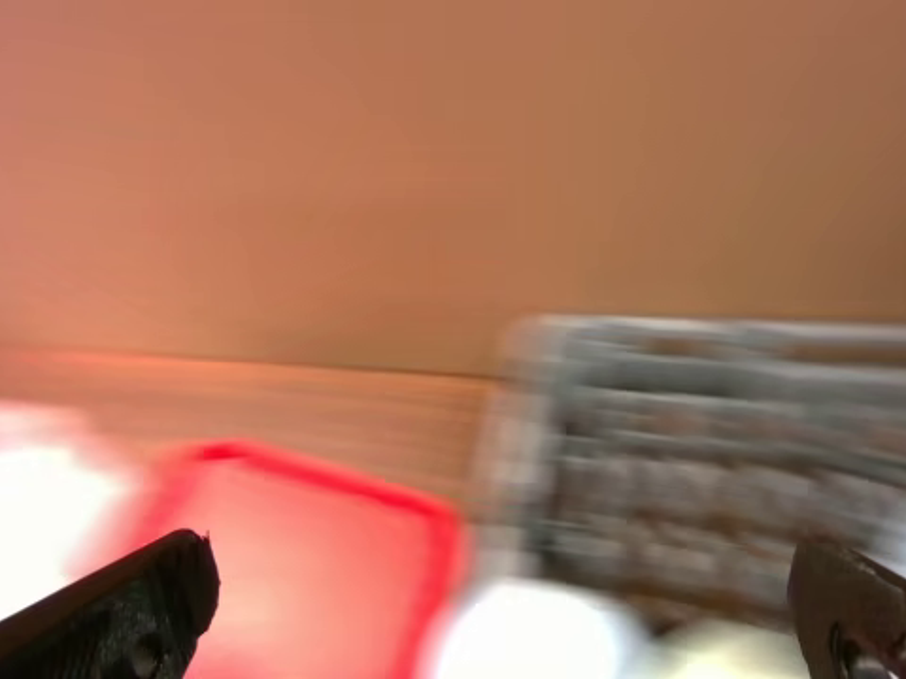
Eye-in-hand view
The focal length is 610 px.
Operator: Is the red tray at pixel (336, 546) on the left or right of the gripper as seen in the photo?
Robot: left
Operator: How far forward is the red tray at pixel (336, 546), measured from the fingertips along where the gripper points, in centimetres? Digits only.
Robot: 30.6
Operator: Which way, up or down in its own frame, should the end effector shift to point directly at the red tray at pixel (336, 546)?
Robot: down
